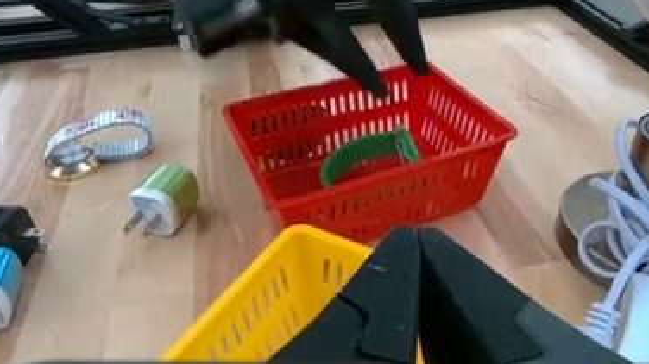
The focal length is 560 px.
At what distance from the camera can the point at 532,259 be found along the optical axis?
31.8cm

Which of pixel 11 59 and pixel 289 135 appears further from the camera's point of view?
pixel 11 59

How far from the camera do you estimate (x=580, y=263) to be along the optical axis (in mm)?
305

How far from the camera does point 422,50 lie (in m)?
0.320

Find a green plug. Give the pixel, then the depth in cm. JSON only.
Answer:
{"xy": [163, 200], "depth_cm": 33.8}

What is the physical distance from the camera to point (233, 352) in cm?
24.0

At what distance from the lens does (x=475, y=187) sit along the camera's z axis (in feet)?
1.104

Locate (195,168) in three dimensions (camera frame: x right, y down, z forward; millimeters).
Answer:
(-91, -10, 409)

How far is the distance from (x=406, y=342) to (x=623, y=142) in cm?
28.6

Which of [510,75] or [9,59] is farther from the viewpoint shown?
[9,59]

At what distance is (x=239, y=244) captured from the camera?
34.5 centimetres

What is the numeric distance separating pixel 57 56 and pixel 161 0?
13.7cm

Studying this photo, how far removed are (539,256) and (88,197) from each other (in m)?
0.293

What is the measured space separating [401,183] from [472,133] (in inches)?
3.36

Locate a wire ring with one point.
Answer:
(94, 138)

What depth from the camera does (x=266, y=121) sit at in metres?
0.370

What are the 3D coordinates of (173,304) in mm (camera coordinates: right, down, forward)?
(-80, 65, 310)

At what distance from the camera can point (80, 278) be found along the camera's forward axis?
1.083 feet

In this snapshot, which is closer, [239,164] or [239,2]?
[239,2]
